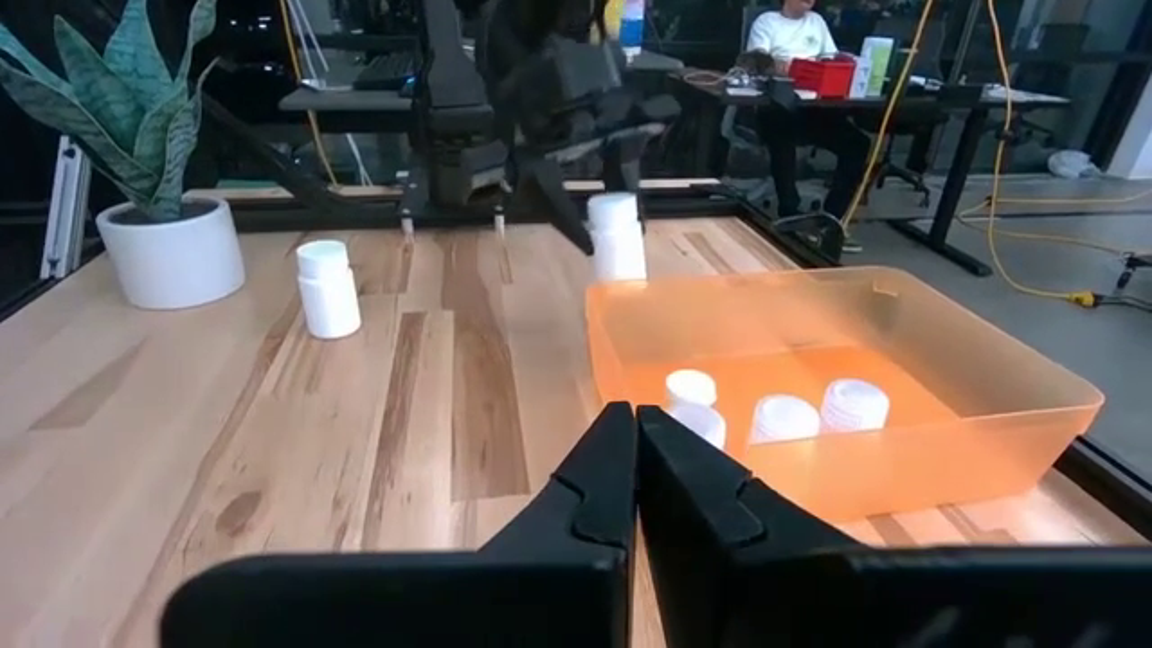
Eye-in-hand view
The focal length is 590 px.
(1) Seen from the camera, does reaching the cap at (690, 386) from its right put the hand between the white bottle at (326, 279) and the cap at (690, 386)?
Solution: No
(2) Seen from the reverse side of a transparent slide of this photo, which side of the cap at (690, 386) is the white bottle at (326, 279) on: left or right?
Solution: Right
(3) Looking from the bottom of the picture upward, is the white bottle at (326, 279) seen earlier than the cap at (690, 386)?
Solution: No
